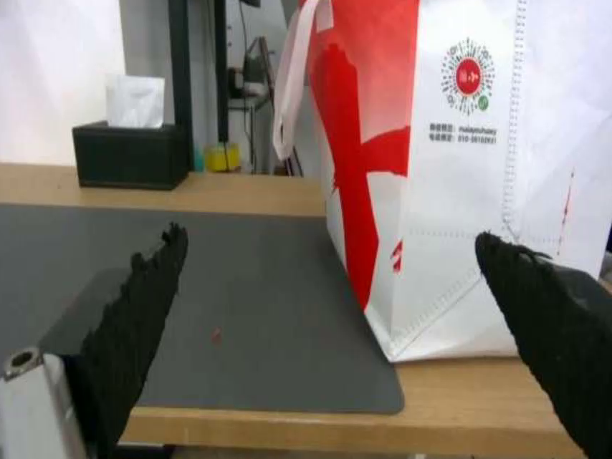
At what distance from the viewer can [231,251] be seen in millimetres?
515

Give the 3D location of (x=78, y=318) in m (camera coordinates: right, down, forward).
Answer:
(-0.052, 0.015, 0.079)

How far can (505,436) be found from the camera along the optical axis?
0.287 meters

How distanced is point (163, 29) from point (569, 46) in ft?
3.337

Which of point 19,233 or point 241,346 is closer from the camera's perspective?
point 241,346

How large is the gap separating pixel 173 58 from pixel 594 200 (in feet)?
3.101

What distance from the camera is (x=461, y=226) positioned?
0.300 m

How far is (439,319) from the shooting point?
31.6cm

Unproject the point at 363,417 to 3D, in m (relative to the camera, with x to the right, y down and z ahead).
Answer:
(0.048, 0.117, 0.286)

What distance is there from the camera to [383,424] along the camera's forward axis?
282mm

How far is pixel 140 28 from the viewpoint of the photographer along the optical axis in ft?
2.943

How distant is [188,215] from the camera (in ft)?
2.039

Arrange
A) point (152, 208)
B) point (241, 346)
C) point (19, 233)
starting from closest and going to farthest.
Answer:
point (241, 346), point (19, 233), point (152, 208)

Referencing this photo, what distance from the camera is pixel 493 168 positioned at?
29.3 cm

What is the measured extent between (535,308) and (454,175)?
212mm

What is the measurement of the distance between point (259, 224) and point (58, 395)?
1.767 ft

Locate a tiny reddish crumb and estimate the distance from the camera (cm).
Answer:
(215,334), 35.8 cm

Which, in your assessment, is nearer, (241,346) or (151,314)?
(151,314)
